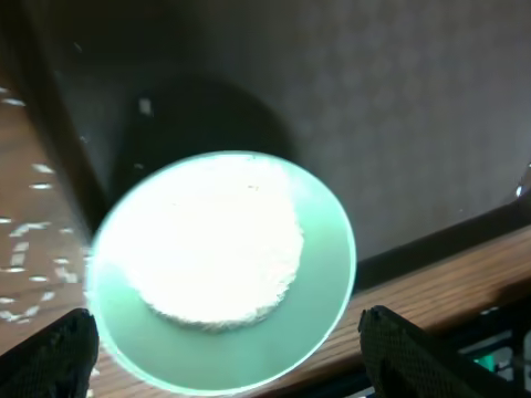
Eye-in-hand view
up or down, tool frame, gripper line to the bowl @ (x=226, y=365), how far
down by 86mm

